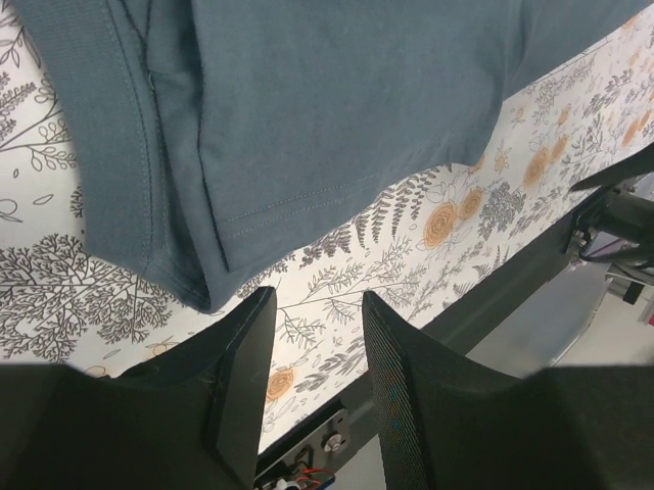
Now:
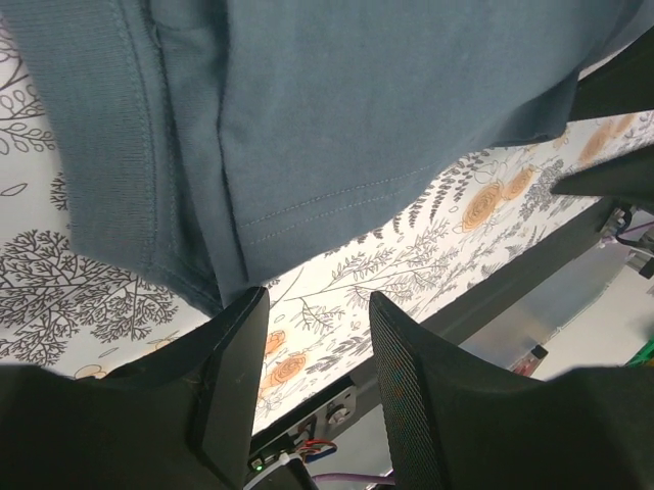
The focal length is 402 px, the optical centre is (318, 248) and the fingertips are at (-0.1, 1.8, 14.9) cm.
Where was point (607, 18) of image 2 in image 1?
[501, 60]
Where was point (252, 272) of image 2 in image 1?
[232, 265]
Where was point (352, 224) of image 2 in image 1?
[312, 223]
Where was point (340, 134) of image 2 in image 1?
[295, 150]
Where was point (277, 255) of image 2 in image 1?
[251, 248]
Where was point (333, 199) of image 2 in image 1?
[294, 203]
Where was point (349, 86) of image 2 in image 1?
[298, 114]
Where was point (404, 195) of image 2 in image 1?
[354, 200]
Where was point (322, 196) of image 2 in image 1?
[284, 200]
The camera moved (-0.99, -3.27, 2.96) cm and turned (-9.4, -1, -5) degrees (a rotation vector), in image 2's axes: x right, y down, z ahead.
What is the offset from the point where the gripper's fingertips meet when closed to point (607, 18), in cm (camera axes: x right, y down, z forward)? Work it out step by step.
Same point in image 1: (501, 60)
Lens distortion: small
With the camera's turn undone = (501, 60) rotated by (9.4, 1, 5) degrees = (548, -10)
Parallax in x = 548 - 607 = -59 px
Pixels from centre = 548 - 318 = 230 px
Depth = (focal length · move right - pixels from centre · move ahead) / parallax = (402 · (-0.99) - 230 · 2.96) / (-59) = (-397.98 - 680.8) / (-59) = -1078.78 / (-59) = 18.3 cm
Right of the camera ≈ 13.3 cm
Down from the camera ≈ -10.6 cm
From the fingertips = (right, down, depth) - fingertips = (13.3, -10.6, 18.3) - (-0.1, 1.8, 14.9) = (13.4, -12.4, 3.4) cm
Between the fingers? no
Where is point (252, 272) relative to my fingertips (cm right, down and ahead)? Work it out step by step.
Same point in image 1: (232, 265)
Lens distortion: small
With the camera's turn undone = (232, 265) rotated by (9.4, 1, 5) degrees = (240, 192)
Parallax in y = 192 - 272 = -80 px
Pixels from centre = 192 - 248 = -56 px
Depth = (focal length · move down - pixels from centre · move ahead) / parallax = (402 · (-3.27) - (-56) · 2.96) / (-80) = (-1314.54 - (-165.76)) / (-80) = -1148.78 / (-80) = 14.4 cm
Right of the camera = (x - centre x) · depth / focal length = (252 - 318) · 14.4 / 402 = -2.4 cm
Down from the camera = (y - centre y) · depth / focal length = (272 - 248) · 14.4 / 402 = 0.9 cm
From the fingertips = (right, down, depth) - fingertips = (-2.4, 0.9, 14.4) - (-0.1, 1.8, 14.9) = (-2.3, -0.9, -0.5) cm
Between the fingers? maybe
